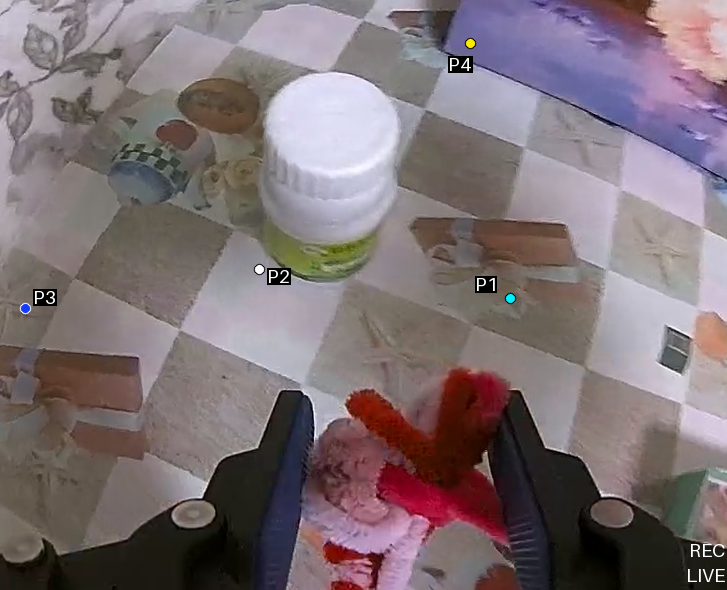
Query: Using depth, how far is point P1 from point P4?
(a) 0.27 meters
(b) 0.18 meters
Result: b
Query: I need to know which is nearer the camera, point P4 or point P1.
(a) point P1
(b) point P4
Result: a
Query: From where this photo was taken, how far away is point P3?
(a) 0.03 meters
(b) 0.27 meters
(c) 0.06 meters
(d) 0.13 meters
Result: b
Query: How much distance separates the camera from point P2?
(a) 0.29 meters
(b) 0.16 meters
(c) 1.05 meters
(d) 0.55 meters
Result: a
